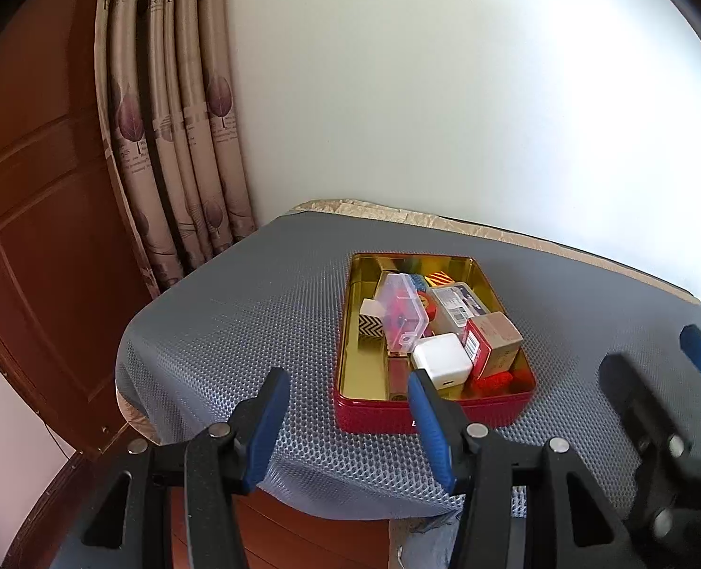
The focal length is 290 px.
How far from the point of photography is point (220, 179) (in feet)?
2.567

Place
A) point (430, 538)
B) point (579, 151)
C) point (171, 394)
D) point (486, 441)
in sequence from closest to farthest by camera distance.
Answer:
point (486, 441), point (430, 538), point (171, 394), point (579, 151)

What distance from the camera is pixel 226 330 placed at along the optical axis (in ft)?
1.117

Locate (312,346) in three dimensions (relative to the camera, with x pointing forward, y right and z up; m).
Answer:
(0.318, -0.043, -0.070)

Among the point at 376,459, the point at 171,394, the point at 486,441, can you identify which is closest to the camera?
the point at 486,441

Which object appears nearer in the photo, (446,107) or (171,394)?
(171,394)

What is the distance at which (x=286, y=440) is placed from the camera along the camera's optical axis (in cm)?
23.1

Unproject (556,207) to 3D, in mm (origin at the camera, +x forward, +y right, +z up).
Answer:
(510, 457, 177)

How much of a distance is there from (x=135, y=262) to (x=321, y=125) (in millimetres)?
636

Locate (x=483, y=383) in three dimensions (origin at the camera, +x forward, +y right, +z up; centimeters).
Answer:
(23.9, 12.4, -9.2)

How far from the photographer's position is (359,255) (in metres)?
0.387

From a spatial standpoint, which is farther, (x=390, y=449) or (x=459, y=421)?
(x=390, y=449)

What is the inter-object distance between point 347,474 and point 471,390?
136mm

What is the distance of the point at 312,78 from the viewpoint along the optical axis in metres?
0.583

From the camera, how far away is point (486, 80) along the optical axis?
0.433 metres

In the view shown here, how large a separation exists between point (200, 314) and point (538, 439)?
435 millimetres

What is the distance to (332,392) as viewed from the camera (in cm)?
26.7

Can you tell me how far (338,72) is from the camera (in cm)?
55.1

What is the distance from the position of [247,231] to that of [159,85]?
555 mm

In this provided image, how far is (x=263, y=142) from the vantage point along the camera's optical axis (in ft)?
2.451

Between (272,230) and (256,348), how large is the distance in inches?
13.60

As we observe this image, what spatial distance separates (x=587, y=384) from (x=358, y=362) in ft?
0.908

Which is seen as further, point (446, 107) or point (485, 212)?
point (485, 212)
